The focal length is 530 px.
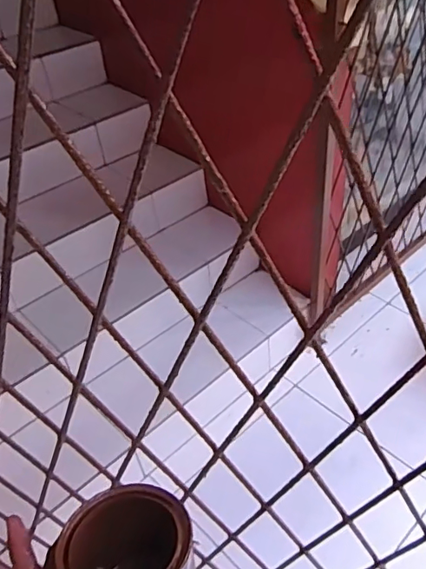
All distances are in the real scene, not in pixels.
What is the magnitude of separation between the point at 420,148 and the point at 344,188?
49.7 centimetres

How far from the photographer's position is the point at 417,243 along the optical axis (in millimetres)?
2426

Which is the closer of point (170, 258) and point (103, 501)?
point (103, 501)

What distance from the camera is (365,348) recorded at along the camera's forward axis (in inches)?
81.98

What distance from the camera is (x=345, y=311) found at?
7.204 ft

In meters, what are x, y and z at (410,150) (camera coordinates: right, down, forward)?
(0.754, -0.509, 1.983)

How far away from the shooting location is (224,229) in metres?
2.053

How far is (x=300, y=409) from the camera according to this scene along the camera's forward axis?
192.7 centimetres

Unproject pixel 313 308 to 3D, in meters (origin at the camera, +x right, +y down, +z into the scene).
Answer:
(0.380, 0.092, 1.965)

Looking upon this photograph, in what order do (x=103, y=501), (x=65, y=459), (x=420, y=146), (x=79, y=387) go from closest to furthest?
(x=103, y=501)
(x=79, y=387)
(x=65, y=459)
(x=420, y=146)

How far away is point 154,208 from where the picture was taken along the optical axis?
2065 millimetres

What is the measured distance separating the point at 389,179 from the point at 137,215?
0.967 m

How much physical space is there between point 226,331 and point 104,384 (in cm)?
56.9

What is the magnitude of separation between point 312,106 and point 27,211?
1.579m

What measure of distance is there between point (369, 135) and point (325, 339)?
82.6cm

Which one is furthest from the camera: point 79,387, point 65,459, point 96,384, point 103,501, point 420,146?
point 420,146

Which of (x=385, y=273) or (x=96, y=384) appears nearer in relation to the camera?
(x=96, y=384)

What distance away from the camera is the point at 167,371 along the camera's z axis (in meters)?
1.889

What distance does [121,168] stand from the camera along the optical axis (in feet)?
7.607

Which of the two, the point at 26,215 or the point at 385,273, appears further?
the point at 385,273

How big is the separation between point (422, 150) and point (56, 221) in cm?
138.4

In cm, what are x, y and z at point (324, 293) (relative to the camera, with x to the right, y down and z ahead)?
(41.2, 3.3, 193.3)

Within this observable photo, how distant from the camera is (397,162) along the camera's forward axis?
1.960m
